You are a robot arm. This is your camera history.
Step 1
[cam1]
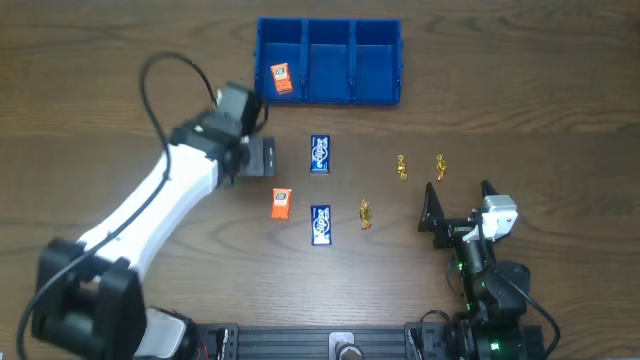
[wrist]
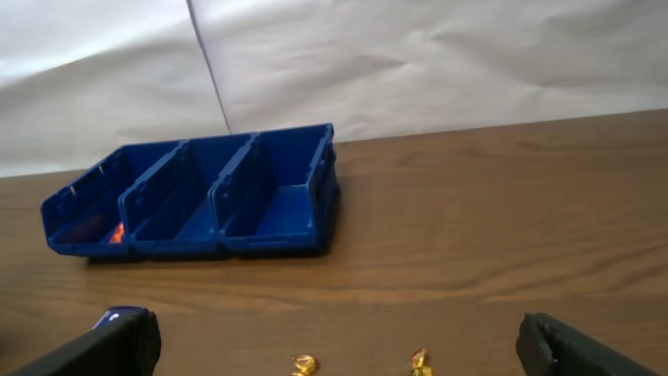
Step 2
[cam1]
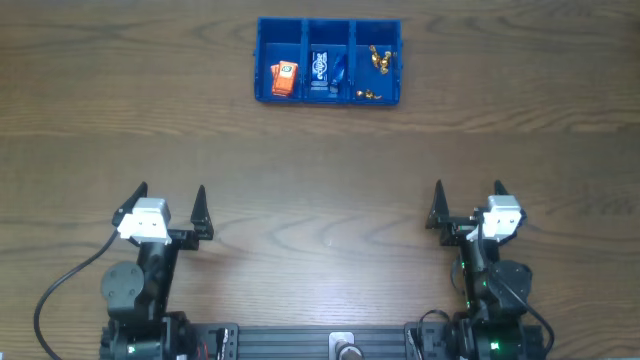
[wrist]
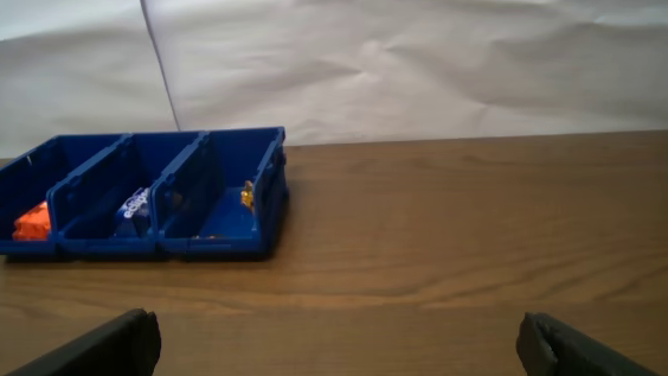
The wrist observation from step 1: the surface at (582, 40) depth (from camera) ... 504 mm
